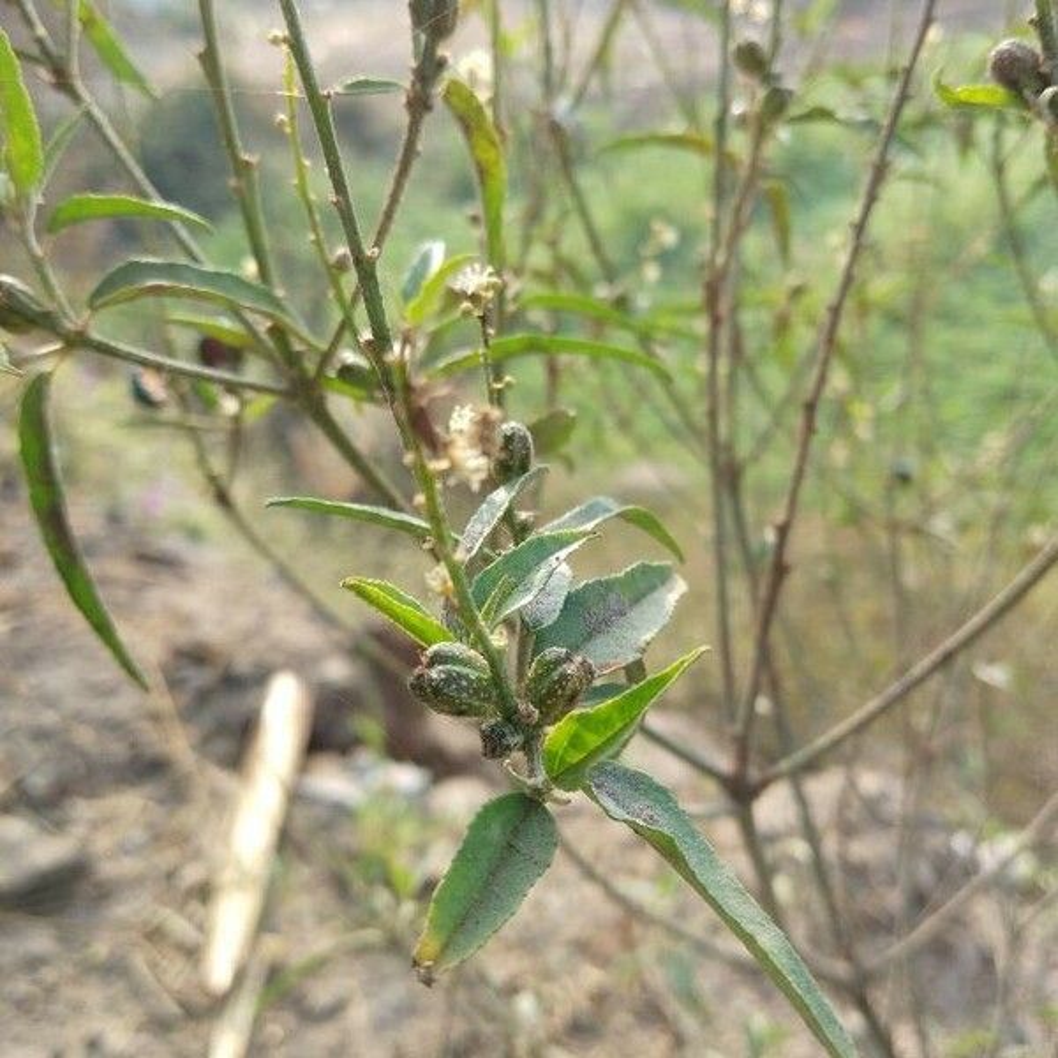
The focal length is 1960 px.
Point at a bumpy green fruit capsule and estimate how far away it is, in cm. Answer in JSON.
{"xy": [454, 690], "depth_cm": 15.4}
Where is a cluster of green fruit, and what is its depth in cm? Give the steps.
Location: (480, 693)
Edges: (409, 688), (581, 695)
Apparent size = sqrt((581 - 409)^2 + (695 - 688)^2) = 172 px
Real size ≈ 1.4 cm
Depth = focal length * real size / apparent size = 1960 * 1.4 / 172 = 16.0 cm
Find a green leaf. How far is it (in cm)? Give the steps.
Location: (57, 519)
Edges: (25, 392), (145, 688)
Apparent size = sqrt((145 - 25)^2 + (688 - 392)^2) = 319 px
Real size ≈ 3.4 cm
Depth = focal length * real size / apparent size = 1960 * 3.4 / 319 = 20.9 cm
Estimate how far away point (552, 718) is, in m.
0.161
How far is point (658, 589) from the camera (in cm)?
18.4
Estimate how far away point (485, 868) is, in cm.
15.6
